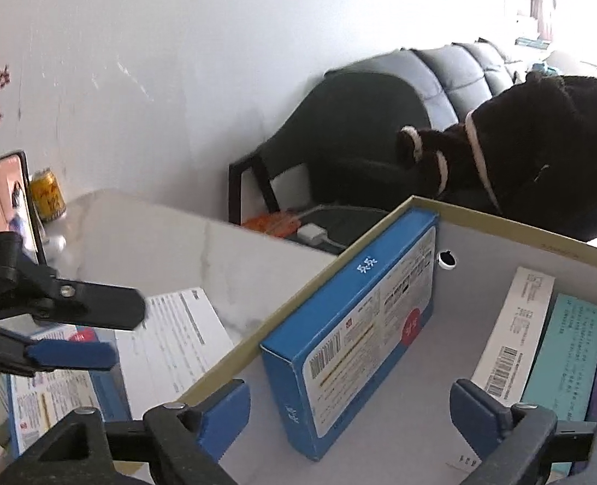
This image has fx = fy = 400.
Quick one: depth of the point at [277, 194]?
about 1.225 m
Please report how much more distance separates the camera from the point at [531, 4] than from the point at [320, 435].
about 2.871 m
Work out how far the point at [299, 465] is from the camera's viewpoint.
about 0.247 m
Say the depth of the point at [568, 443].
about 0.071 m
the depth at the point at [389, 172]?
about 1.096 m
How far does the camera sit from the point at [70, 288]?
about 0.160 m
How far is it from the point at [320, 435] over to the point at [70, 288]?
about 0.173 m
